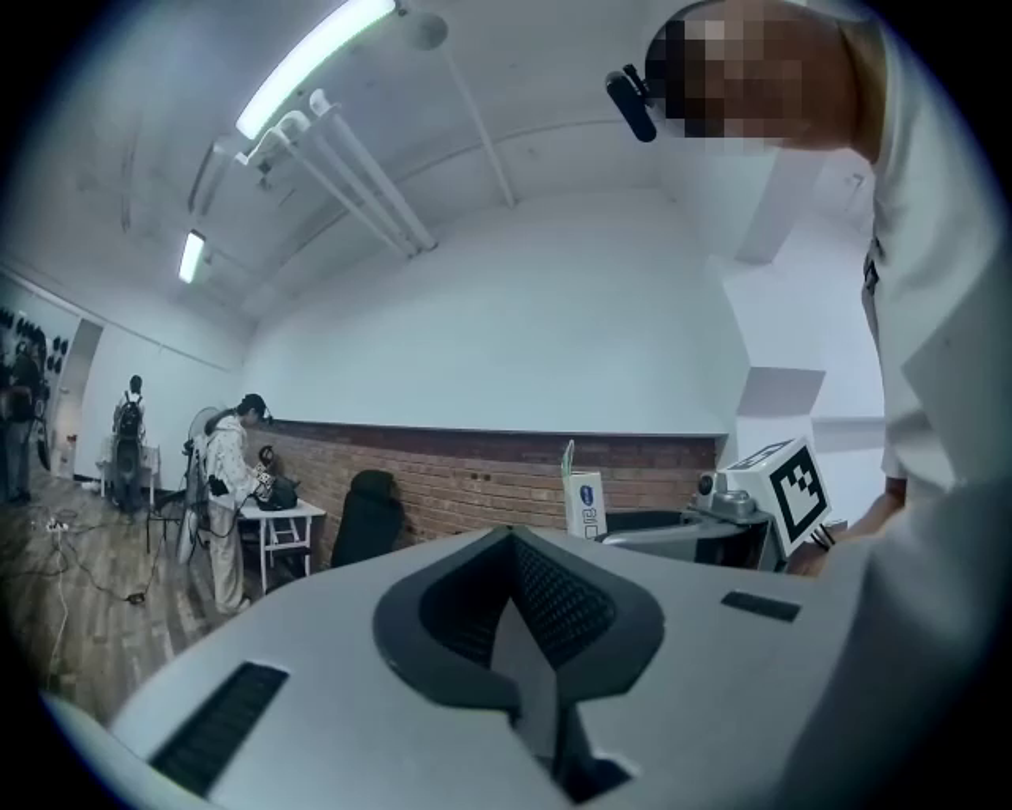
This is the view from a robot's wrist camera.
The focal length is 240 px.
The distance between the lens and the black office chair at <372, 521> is 121.6 cm.
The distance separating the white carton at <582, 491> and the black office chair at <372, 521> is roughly 147.3 cm.
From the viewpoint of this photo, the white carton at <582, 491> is 15.6 cm away.
